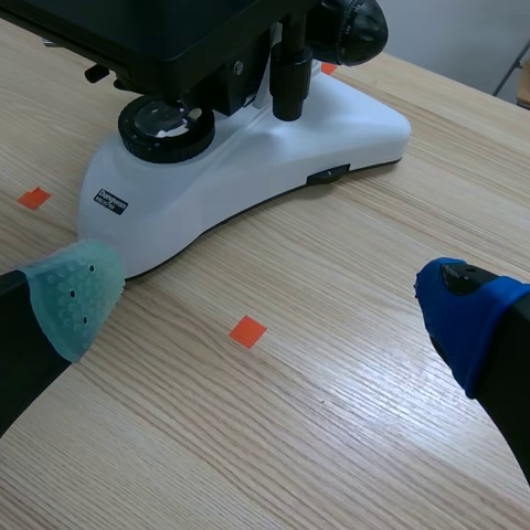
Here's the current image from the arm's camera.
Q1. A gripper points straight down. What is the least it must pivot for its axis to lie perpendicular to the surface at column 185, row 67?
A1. 84 degrees.

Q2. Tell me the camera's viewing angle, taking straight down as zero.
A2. 33 degrees.

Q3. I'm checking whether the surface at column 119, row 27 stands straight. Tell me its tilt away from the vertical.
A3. 84 degrees.

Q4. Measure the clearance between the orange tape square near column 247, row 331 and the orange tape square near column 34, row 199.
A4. 19.6 cm.

